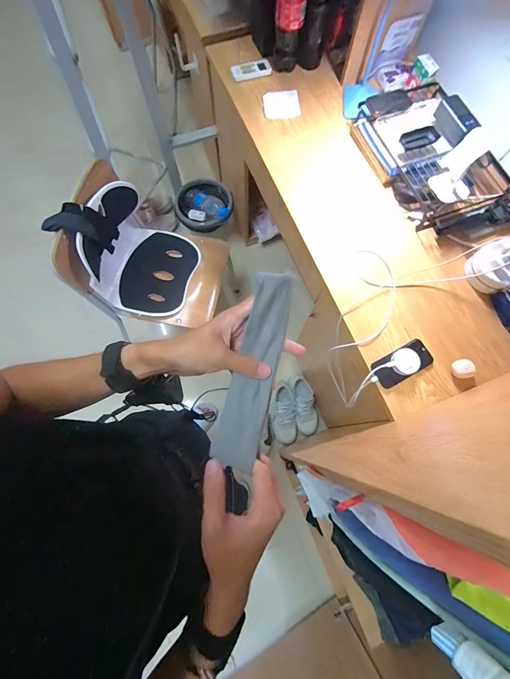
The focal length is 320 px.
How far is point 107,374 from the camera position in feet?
1.230

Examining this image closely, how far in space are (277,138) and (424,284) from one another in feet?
2.061

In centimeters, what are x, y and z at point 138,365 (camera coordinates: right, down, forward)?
(-13.6, 3.0, 37.2)

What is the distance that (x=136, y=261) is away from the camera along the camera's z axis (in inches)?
46.97

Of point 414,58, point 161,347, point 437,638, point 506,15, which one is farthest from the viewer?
point 414,58

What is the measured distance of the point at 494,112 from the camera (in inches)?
34.60

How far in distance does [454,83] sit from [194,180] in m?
1.005

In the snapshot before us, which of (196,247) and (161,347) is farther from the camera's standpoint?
(196,247)

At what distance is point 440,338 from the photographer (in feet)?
2.592

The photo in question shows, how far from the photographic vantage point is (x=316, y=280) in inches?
47.92

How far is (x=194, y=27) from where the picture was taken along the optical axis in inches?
42.99

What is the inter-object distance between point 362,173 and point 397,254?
0.861ft

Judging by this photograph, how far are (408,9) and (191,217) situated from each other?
36.81 inches

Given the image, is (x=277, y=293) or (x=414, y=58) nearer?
(x=277, y=293)

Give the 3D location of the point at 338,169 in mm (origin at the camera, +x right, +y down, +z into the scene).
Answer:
(253, -517, 965)

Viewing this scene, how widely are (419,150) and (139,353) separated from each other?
91.4 centimetres

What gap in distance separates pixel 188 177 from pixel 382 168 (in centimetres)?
97.2

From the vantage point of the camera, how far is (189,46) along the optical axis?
3.811 ft

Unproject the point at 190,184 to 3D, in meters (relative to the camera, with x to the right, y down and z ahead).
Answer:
(-0.293, -0.712, 1.455)

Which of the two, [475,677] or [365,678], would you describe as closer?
[475,677]

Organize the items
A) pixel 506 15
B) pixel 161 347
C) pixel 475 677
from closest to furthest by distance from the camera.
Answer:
pixel 475 677, pixel 161 347, pixel 506 15

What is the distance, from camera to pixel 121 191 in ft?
3.160

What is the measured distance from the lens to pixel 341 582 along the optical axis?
112.4 cm
